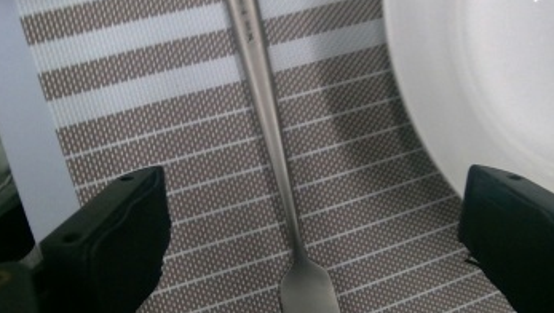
Relative to the camera, is the fork at (280, 184) nearer than the surface at (138, 297)? (yes/no)
Answer:
no
If you measured straight from the fork at (280, 184) to the surface at (550, 179) with a ruler, what would you get? Tell me briefly.
Answer:
Roughly 11.4 cm in a straight line.
Tell me the depth offset from the surface at (110, 235) to the surface at (550, 179). Tell me briefly.
Answer:
That's about 7.8 cm.
How much farther from the camera is the surface at (336, 203) than the surface at (527, 219)? Tell me briefly.
Answer:
Roughly 8.3 cm farther from the camera.
What's the depth of the surface at (31, 186) in this frame? Tell me briefly.
Answer:
About 13.8 cm from the camera.
How much distance separates the camera from the surface at (53, 187)? Tell me briefly.
Answer:
Approximately 13.9 cm.
